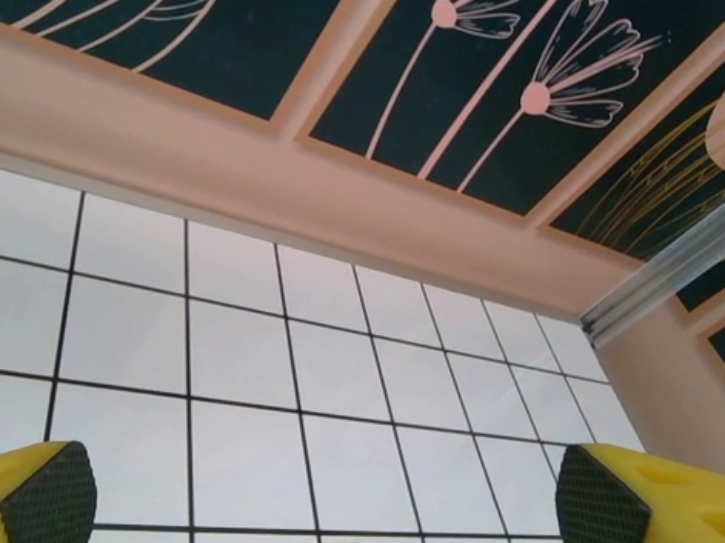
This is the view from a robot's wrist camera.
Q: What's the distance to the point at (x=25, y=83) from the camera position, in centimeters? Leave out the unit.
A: 49.3
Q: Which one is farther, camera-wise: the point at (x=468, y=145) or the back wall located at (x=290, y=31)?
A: point at (x=468, y=145)
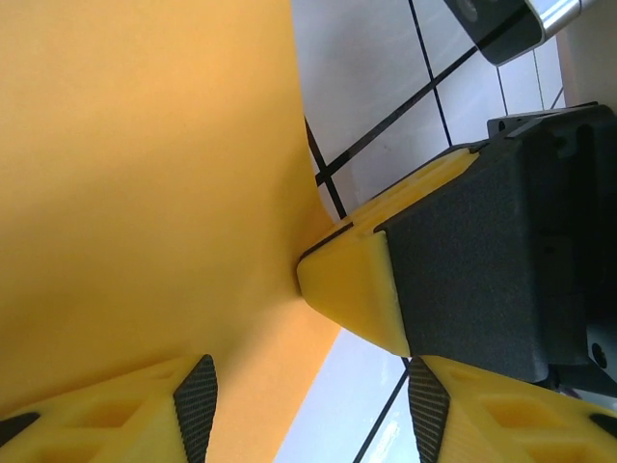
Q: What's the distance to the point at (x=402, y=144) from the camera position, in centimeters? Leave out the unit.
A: 17.3
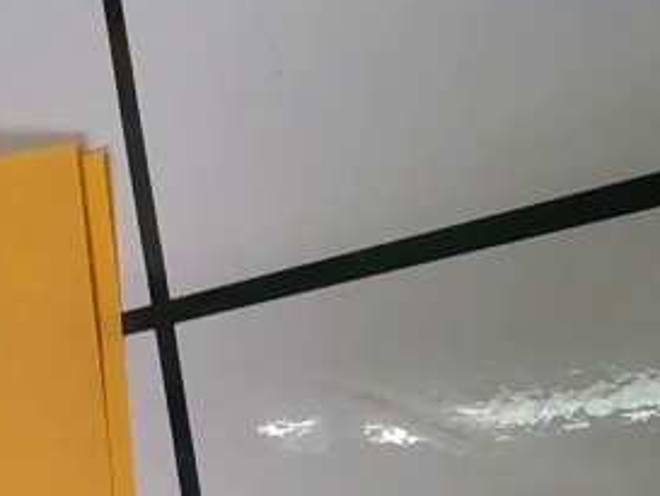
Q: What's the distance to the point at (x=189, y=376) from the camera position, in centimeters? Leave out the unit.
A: 15.0
